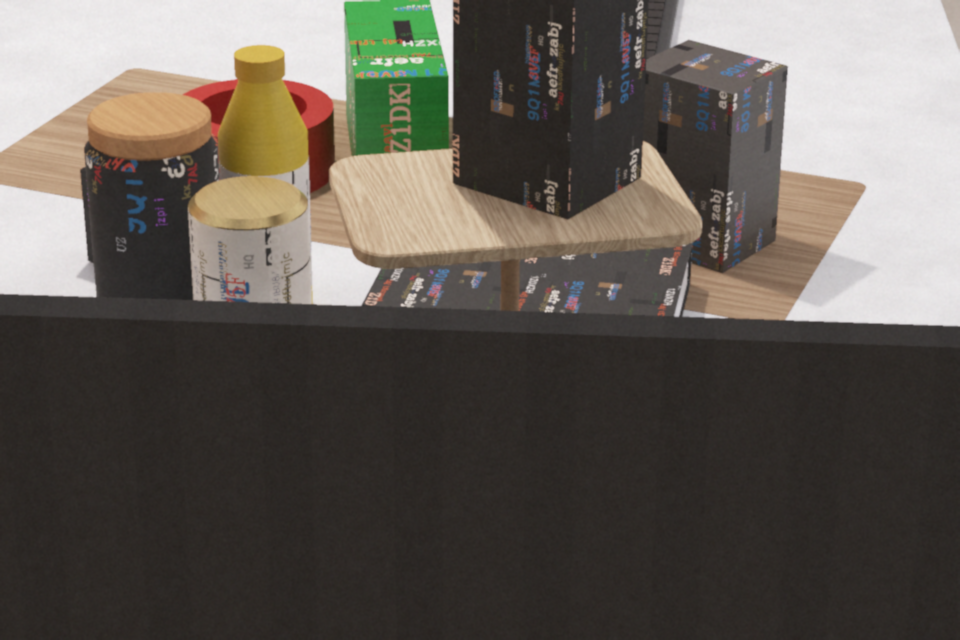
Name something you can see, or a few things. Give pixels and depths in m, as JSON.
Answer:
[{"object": "jar", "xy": [146, 191], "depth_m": 1.245}]

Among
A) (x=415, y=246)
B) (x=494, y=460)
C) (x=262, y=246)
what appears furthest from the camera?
(x=262, y=246)

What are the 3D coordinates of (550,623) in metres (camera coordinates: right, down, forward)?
(0.032, 0.138, 1.004)

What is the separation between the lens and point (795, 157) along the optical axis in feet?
5.194

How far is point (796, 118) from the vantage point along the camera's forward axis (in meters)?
1.649

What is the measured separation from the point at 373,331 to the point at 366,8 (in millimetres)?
688

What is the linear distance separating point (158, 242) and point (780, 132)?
414 mm

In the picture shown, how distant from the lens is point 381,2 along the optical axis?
5.251ft

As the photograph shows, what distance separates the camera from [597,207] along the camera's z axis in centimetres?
112.3

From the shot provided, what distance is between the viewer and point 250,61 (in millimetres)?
1284

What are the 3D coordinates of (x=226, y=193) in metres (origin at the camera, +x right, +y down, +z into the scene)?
(-0.140, -0.070, 1.223)

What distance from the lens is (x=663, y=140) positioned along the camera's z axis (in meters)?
1.403

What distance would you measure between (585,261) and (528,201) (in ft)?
0.804

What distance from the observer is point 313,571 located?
3.277 ft

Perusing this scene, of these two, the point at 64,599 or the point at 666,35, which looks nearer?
the point at 64,599

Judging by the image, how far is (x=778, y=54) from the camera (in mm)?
1770

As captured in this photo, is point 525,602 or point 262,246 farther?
point 262,246

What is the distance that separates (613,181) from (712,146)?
0.859 feet
